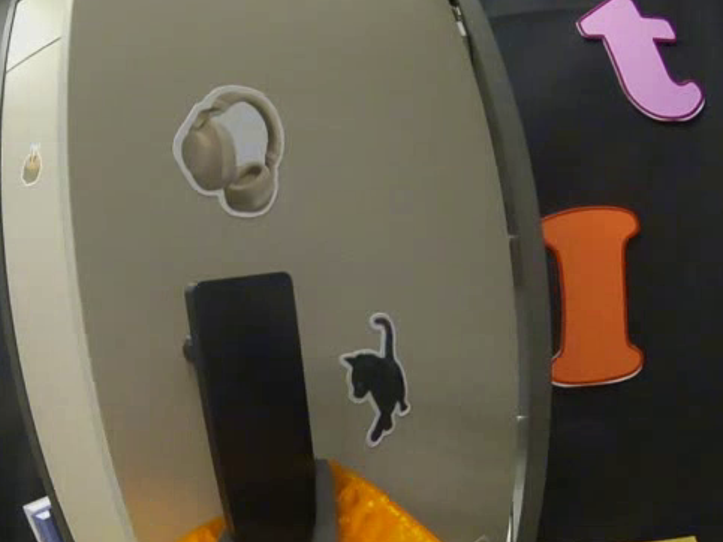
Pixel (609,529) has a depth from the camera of 71.5 centimeters.
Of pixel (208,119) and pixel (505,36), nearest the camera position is pixel (208,119).
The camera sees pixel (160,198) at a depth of 12.0 centimeters.
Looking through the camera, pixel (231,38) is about 14.1 centimeters away.
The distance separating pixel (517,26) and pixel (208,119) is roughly 76.9 centimeters.
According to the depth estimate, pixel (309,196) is 15.5 centimeters from the camera.
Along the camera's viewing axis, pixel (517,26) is 69.2 centimeters out.
